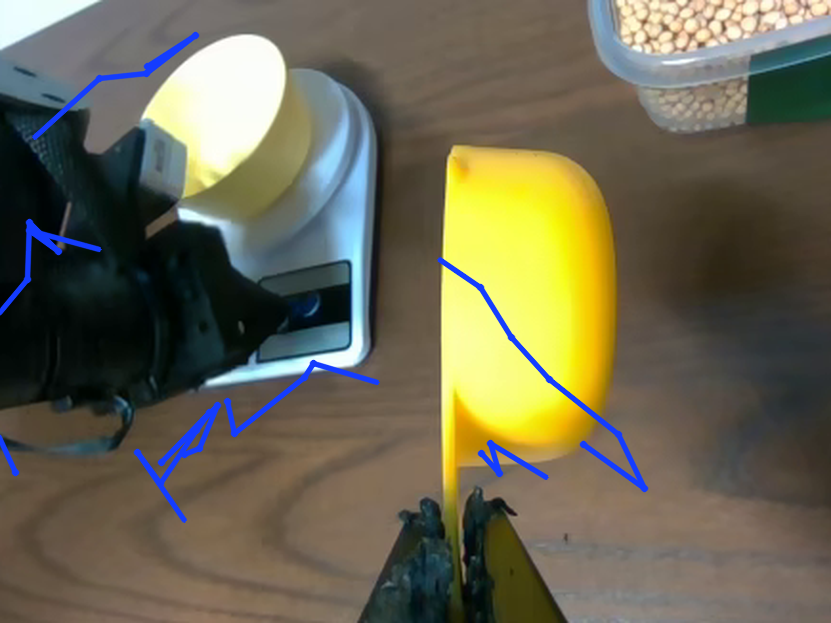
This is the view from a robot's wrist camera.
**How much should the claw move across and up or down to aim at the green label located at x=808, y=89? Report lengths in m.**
Before approaching the green label located at x=808, y=89, the arm must first move 0.169m to the right and 0.059m up.

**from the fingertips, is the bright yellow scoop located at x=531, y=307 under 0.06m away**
Yep.

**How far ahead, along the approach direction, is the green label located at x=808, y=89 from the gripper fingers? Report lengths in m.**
The along-axis distance from the fingertips to the green label located at x=808, y=89 works out to 0.235m.

